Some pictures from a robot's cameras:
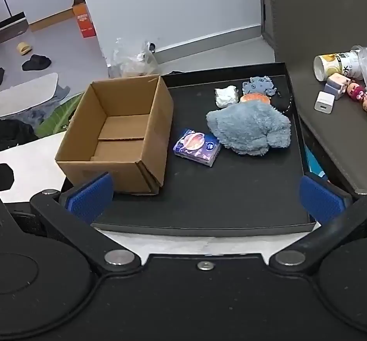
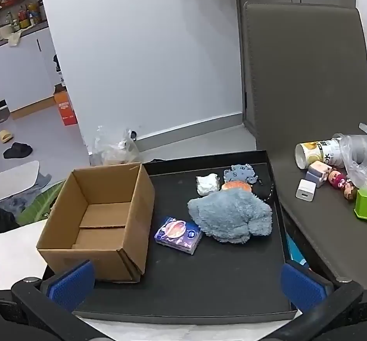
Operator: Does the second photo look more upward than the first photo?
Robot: yes
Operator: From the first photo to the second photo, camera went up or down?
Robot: up
